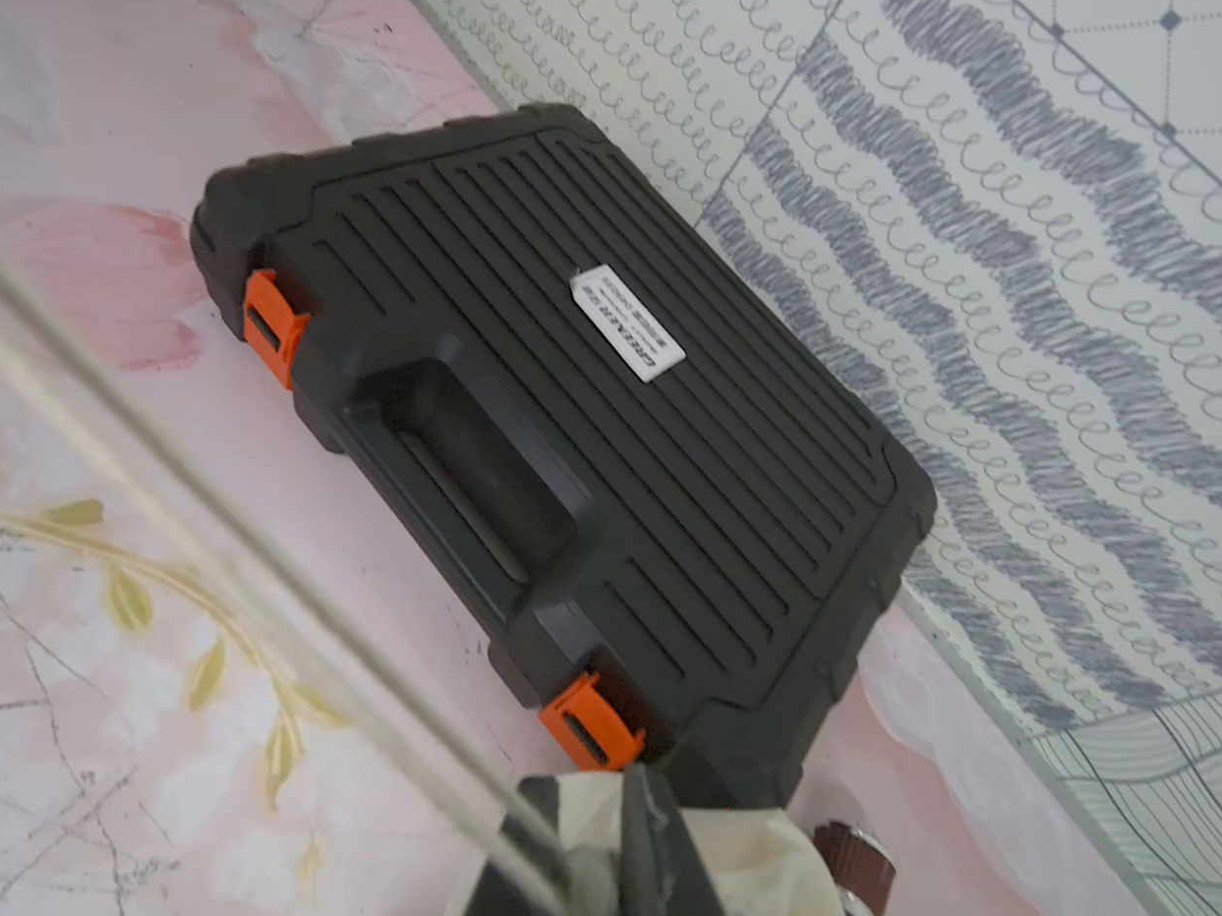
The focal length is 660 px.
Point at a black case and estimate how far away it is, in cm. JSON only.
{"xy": [669, 531], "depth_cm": 30.4}
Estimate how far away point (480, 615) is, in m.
0.29
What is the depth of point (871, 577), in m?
0.35
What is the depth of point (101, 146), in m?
0.38
